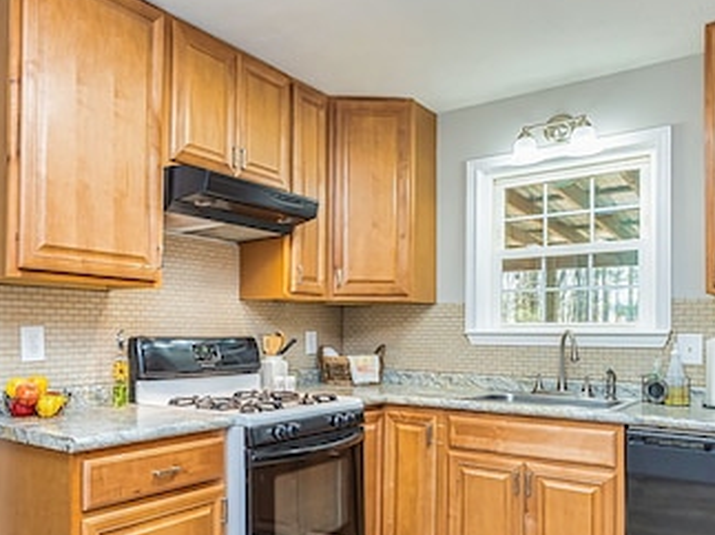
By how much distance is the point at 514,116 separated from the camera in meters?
3.52

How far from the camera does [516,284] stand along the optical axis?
3529mm

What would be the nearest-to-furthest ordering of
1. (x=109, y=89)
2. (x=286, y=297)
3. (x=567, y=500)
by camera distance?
(x=109, y=89)
(x=567, y=500)
(x=286, y=297)

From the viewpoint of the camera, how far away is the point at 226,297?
10.3 feet

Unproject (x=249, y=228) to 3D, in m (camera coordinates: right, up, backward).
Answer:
(-0.48, 0.16, -2.86)

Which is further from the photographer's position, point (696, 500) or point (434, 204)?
point (434, 204)

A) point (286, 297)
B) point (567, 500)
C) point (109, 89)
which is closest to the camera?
point (109, 89)

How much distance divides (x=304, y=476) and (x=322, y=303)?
146 centimetres

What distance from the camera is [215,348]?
2.87m

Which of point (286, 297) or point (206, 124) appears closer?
point (206, 124)

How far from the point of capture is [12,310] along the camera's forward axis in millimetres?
2124

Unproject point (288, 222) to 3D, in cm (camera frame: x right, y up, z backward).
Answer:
(-31, 19, -292)

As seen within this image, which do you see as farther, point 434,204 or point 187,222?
point 434,204

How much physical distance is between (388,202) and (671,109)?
4.06 feet

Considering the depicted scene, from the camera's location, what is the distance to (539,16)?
2699mm

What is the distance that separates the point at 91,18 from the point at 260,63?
90 cm

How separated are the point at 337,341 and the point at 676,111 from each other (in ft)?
6.37

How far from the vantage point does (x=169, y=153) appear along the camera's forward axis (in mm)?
2417

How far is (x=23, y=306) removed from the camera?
216 cm

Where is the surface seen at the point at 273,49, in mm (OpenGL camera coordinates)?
(-365, 894, -2843)

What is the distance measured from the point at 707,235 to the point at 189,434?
2.06m

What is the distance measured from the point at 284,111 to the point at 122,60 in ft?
3.10

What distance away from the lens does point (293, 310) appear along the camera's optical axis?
3.57 meters
